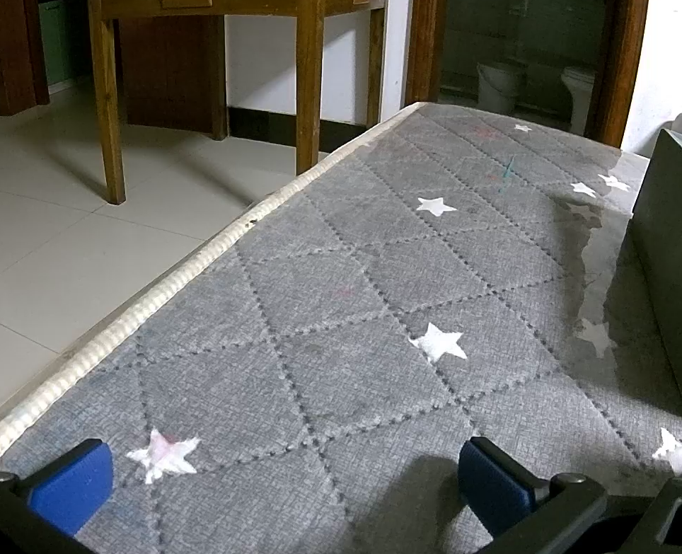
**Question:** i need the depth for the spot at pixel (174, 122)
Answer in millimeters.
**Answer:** It's roughly 2436mm from the lens.

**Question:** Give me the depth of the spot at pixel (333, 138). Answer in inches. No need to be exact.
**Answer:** 87in.

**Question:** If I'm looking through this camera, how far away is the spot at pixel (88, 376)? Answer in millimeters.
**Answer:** Roughly 178mm.

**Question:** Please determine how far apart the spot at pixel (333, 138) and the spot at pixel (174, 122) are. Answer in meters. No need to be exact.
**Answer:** Estimated: 0.82m.

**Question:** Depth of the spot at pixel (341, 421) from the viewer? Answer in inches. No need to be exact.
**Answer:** 7in or so.

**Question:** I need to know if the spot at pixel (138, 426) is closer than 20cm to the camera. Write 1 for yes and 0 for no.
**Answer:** 1

